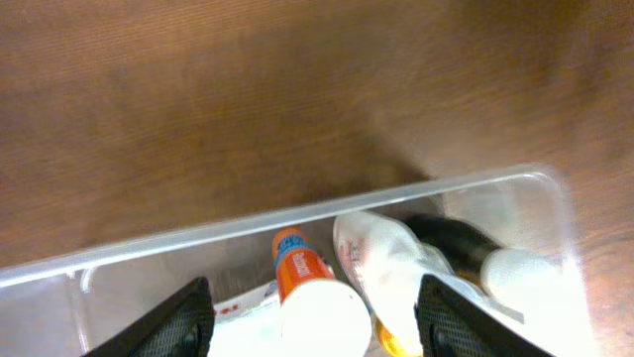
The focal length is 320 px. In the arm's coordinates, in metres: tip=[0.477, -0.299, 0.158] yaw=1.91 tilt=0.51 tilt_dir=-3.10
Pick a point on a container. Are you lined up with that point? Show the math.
Container: pixel (75, 296)
Going straight down, the gripper lands at: (304, 271)
Gap right in the picture ≈ -0.151 m
Gap up in the picture ≈ -0.050 m
Picture right, in the arm's axes = (cos(yaw), sin(yaw)) = (cos(1.91), sin(1.91)) = (-0.333, 0.943)
Picture up, in the arm's axes = (-sin(yaw), cos(yaw)) = (-0.943, -0.333)
Move = gap right · picture right + gap up · picture up = -0.151 · (-0.333, 0.943) + (-0.050) · (-0.943, -0.333) = (0.097, -0.126) m
New position = tip + move = (0.477, -0.299) + (0.097, -0.126) = (0.574, -0.425) m
Length of the move = √(0.097² + (-0.126)²) = 0.159 m
Lined up (within 0.02 m)? 0.159 ≥ 0.02, so no
